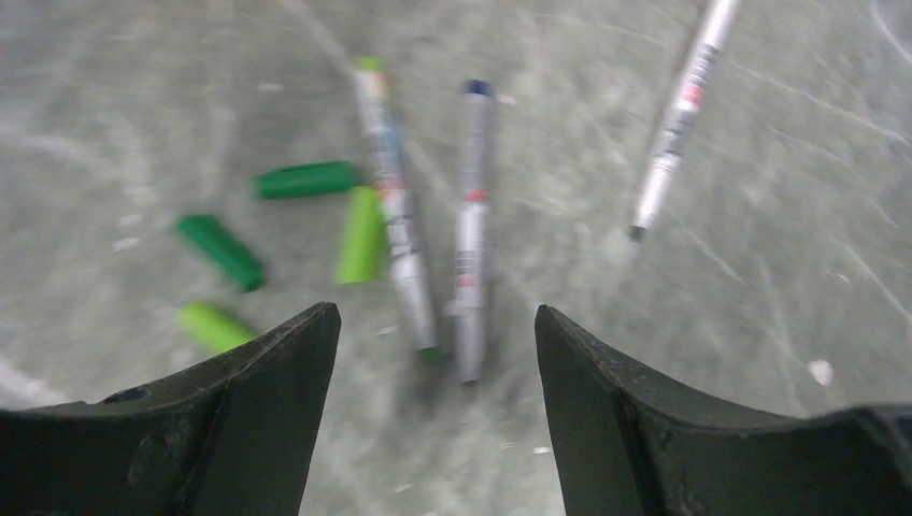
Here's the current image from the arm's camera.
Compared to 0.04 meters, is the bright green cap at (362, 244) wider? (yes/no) no
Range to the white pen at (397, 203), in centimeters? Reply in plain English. The range from the camera to the white pen at (397, 203) is 19.7 centimeters.
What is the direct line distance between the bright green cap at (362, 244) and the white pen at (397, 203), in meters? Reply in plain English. The actual distance between the bright green cap at (362, 244) and the white pen at (397, 203) is close to 0.023 meters.
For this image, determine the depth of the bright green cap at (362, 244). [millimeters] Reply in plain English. In camera coordinates, the bright green cap at (362, 244) has a depth of 192 millimeters.
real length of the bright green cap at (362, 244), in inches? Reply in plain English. Based on the photo, the length of the bright green cap at (362, 244) is estimated at 1.6 inches.
